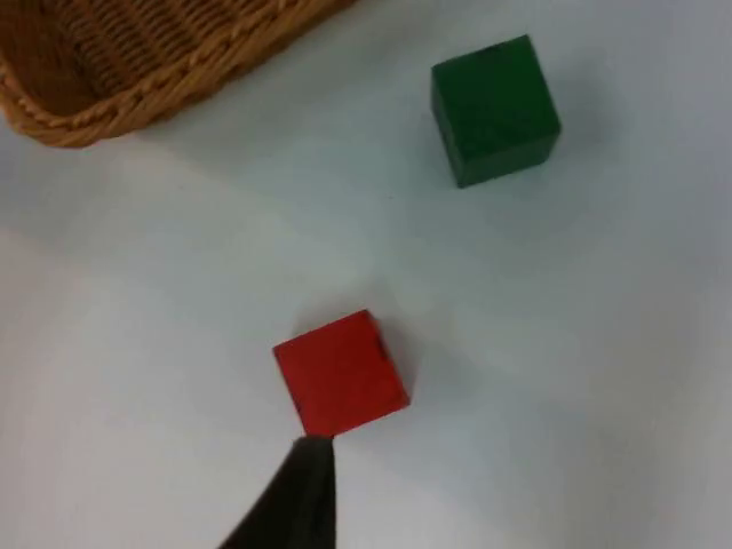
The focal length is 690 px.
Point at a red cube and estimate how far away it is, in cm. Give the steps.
Position in the image: (344, 383)
Opposite edges: (321, 328), (361, 424)
Apparent size = sqrt((361 - 321)^2 + (424 - 328)^2) = 104 px
Actual size: about 4.7 cm
Depth = focal length * actual size / apparent size = 690 * 4.7 / 104 = 31.2 cm
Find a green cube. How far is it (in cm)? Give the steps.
Position in the image: (494, 109)
Opposite edges: (476, 52), (514, 171)
Apparent size = sqrt((514 - 476)^2 + (171 - 52)^2) = 125 px
Actual size: about 6.3 cm
Depth = focal length * actual size / apparent size = 690 * 6.3 / 125 = 34.8 cm
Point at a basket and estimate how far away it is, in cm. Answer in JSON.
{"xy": [95, 69], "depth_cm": 38.6}
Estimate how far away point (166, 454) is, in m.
0.37
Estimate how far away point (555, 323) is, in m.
0.36
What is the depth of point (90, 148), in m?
0.39
